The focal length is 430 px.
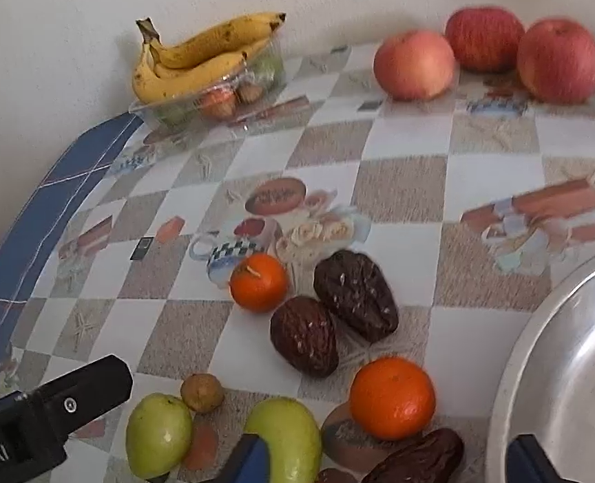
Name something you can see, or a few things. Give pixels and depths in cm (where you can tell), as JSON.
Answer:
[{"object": "dark wrinkled fruit", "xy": [409, 479], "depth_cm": 14.3}, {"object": "clear tray", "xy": [166, 111]}, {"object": "steel bowl", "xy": [552, 341], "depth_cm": 16.0}]

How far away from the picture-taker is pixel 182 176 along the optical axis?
1.385 feet

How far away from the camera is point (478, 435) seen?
16.7 cm

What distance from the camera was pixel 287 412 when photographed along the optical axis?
0.595ft

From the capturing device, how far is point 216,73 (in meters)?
0.444

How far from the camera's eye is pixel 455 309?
21.6 cm

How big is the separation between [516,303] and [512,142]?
137mm

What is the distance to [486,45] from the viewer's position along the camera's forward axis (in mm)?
339

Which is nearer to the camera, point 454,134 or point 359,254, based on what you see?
point 359,254

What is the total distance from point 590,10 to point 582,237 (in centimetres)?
33.9

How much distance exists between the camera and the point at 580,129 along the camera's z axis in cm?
26.5

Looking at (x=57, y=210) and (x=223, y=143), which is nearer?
(x=223, y=143)

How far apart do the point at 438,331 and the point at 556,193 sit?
0.401 feet

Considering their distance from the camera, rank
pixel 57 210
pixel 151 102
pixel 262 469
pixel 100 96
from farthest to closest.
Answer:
pixel 100 96, pixel 57 210, pixel 151 102, pixel 262 469

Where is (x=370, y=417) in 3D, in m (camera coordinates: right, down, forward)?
(0.031, 0.077, 0.172)

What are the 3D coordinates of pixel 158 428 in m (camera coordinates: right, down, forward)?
(-0.079, 0.095, 0.203)

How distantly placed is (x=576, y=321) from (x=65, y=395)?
0.214m

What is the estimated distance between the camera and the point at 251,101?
48.5 cm
